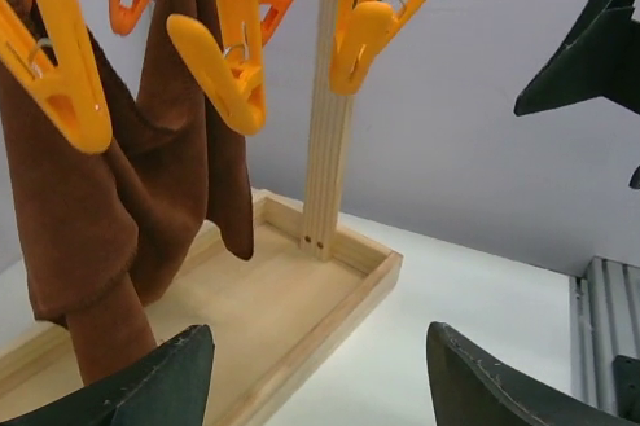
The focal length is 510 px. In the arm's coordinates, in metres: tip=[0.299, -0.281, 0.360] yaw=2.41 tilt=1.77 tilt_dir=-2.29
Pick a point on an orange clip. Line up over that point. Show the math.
Orange clip: at (123, 16)
Going straight down, the gripper lands: below the picture
Offset right in the picture ≈ -0.100 m
Offset up in the picture ≈ 0.164 m
Picture right, in the arm's axes = (cos(yaw), sin(yaw)) = (cos(2.41), sin(2.41)) = (-0.744, 0.668)
Picture up, in the arm's axes = (-sin(yaw), cos(yaw)) = (-0.668, -0.744)
Move = offset right × picture right + offset up × picture up = -0.100 × (-0.744, 0.668) + 0.164 × (-0.668, -0.744) = (-0.035, -0.189) m
Target = tip + move = (0.299, -0.281) + (-0.035, -0.189) = (0.264, -0.470) m
Distance to move = √((-0.035)² + (-0.189)²) = 0.192 m
Already lined up (within 0.02 m)? 0.192 ≥ 0.02, so no
